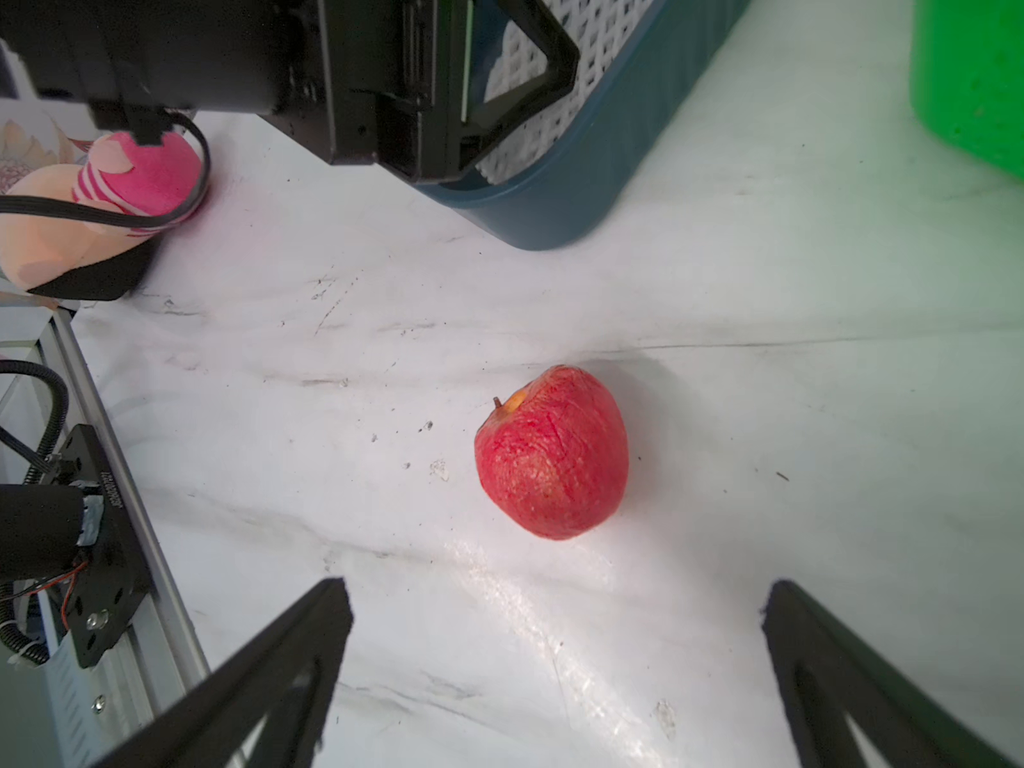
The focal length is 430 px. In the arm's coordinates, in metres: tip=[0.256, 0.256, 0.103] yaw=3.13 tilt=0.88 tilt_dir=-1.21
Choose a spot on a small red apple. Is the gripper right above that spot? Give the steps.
Small red apple: at (550, 438)
Going straight down, the gripper lands at: (648, 579)
Error right in the image ≈ -0.018 m
Error up in the image ≈ 0.044 m
Image right, in the arm's axes = (cos(yaw), sin(yaw)) = (cos(3.13), sin(3.13)) = (-1.000, 0.012)
Image up, in the arm's axes = (-sin(yaw), cos(yaw)) = (-0.012, -1.000)
Move = error right * image right + error up * image up = -0.018 * (-1.000, 0.012) + 0.044 * (-0.012, -1.000) = (0.017, -0.044) m
Goal = tip + move = (0.256, 0.256) + (0.017, -0.044) = (0.273, 0.212) m
Length of the move = sqrt(0.017^2 + (-0.044)^2) = 0.047 m
Lined up (within 0.02 m)? 0.047 >= 0.02, so no
